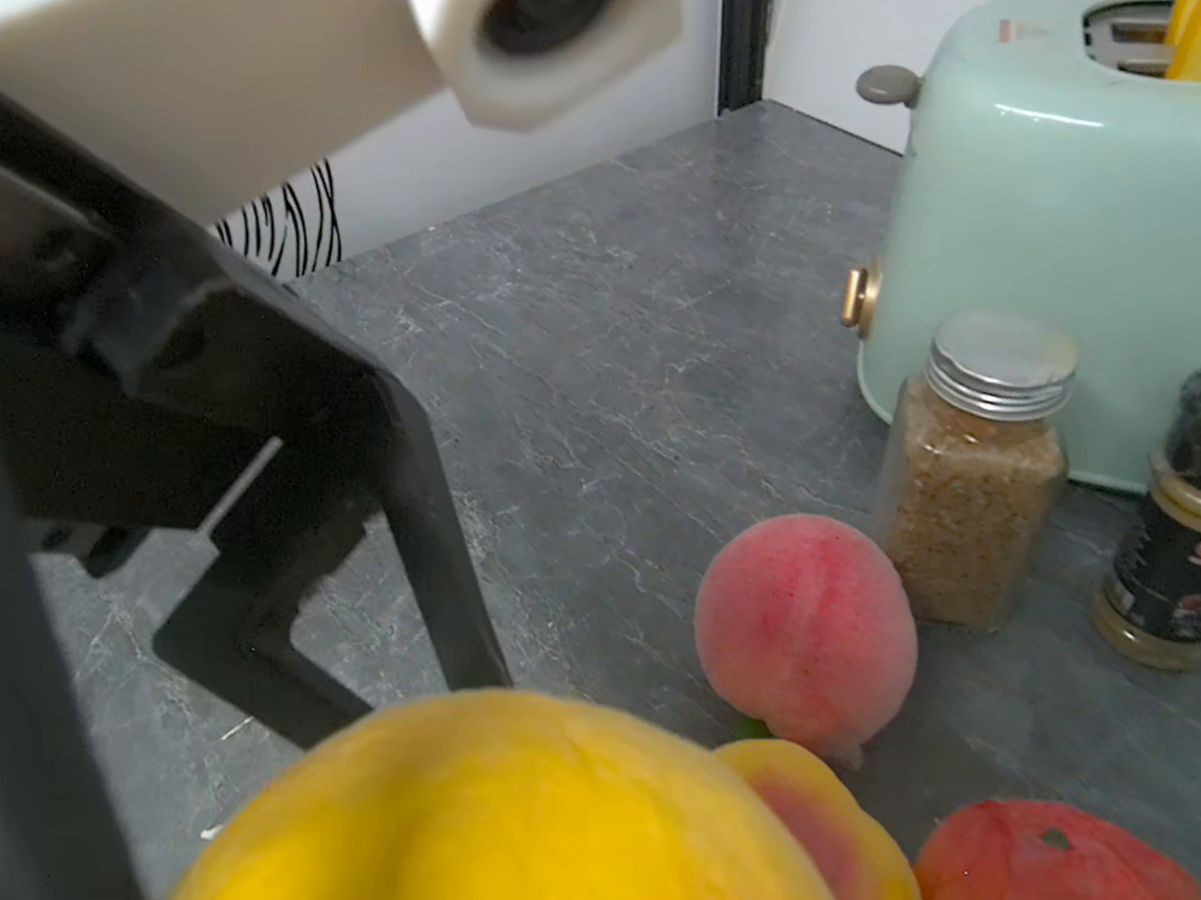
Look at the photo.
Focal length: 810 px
- Say how far the ribbed metal lid at column 999, row 360 is from the desk at column 607, row 341.
- ~0.253 meters
- Need the farther of the desk at column 607, row 341 and the pink peach at column 809, row 635 from the camera.
- the desk
- How much distance separates the camera from the ribbed metal lid at column 999, row 360?
- ~0.262 meters
- How long is it, the spice jar at column 968, row 480?
- ~0.115 meters
